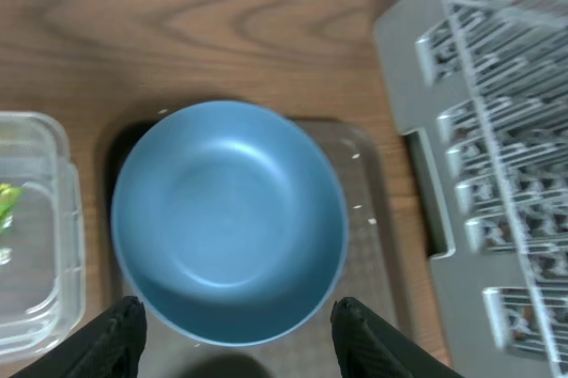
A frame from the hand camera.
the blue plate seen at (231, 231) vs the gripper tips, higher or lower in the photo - higher
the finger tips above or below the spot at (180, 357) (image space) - above
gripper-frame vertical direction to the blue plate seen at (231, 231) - down
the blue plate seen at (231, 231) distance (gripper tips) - 23.5 centimetres
